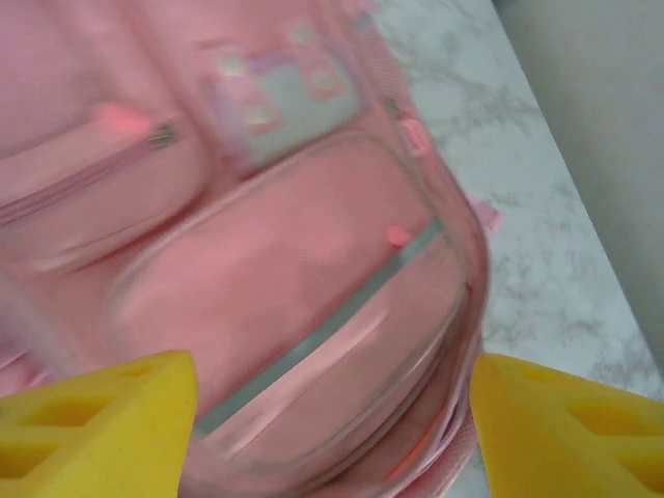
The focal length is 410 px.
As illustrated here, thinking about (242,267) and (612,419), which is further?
(242,267)

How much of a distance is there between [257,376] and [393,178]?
0.567ft

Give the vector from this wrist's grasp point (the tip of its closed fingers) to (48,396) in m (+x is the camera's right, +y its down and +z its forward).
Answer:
(-0.050, -0.004, -0.026)

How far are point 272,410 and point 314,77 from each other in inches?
8.77

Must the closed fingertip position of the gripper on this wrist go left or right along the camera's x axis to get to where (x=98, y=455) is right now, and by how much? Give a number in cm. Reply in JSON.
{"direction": "left", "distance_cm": 3.4}

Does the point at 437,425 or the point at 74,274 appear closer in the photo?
the point at 74,274

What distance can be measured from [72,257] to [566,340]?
485mm

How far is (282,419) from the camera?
0.213m

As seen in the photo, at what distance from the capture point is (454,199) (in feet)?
1.181

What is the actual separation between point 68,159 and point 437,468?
282 mm

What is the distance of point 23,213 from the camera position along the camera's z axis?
18.6 centimetres

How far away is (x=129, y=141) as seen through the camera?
211mm

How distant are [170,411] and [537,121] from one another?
0.627 m

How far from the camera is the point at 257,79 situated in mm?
258

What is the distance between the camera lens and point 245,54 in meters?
0.255

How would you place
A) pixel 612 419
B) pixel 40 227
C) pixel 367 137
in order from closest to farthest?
pixel 612 419 → pixel 40 227 → pixel 367 137

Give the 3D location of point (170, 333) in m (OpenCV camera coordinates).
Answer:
(-0.080, 0.043, 0.201)

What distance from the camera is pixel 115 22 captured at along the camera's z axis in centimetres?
21.7

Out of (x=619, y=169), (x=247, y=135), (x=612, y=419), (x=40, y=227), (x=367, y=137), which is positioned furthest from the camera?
(x=619, y=169)

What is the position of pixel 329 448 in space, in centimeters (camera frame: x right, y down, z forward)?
(-0.1, 11.4, 22.8)

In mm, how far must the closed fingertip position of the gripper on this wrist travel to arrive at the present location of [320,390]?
140

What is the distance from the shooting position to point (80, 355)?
0.195 metres

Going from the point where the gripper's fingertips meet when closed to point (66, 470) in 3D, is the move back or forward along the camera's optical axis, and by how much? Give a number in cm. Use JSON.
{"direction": "back", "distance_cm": 4.3}

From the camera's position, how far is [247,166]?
260mm

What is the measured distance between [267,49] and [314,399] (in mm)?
221

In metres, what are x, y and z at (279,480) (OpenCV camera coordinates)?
(-0.027, 0.126, 0.217)

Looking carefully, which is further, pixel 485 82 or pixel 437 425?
pixel 485 82
